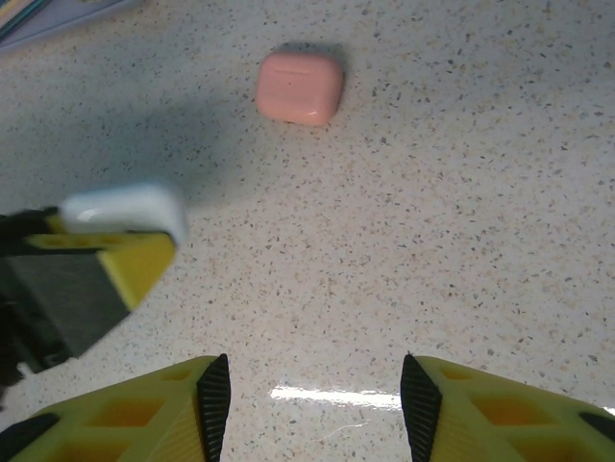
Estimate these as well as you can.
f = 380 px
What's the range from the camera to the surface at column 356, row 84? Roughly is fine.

I'd say 25 cm.

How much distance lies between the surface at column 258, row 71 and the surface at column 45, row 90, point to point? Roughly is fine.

~25 cm

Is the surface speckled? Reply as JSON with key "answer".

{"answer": "yes"}

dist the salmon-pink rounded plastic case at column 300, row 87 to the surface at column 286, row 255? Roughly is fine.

roughly 11 cm

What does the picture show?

A speckled, light-coloured surface with a rounded pink case on it, a black-and-yellow gripper at the left holding a rounded white object, and two more yellow-and-black gripper fingers at the bottom edge.

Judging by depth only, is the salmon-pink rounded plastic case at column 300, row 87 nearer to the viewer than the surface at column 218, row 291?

Yes.

